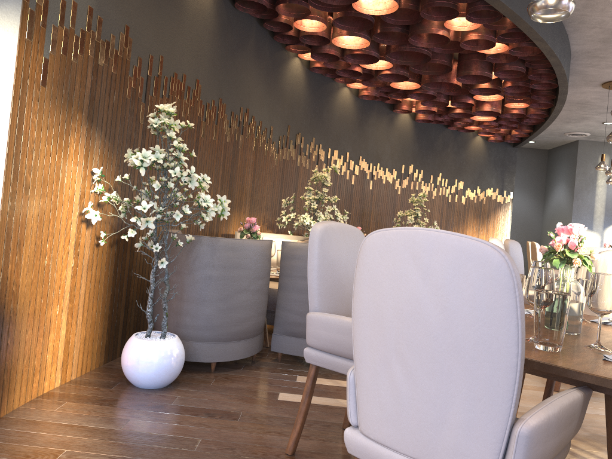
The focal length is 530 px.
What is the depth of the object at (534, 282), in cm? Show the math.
Edges: (549, 263), (533, 313)
Actual span ≈ 17.3 cm
Span in pixels = √((549 − 533)² + (313 − 263)²) = 52 px
Distance from the camera = focal length × actual span / span in pixels = 530 × 17.3 / 52 = 176.3 cm
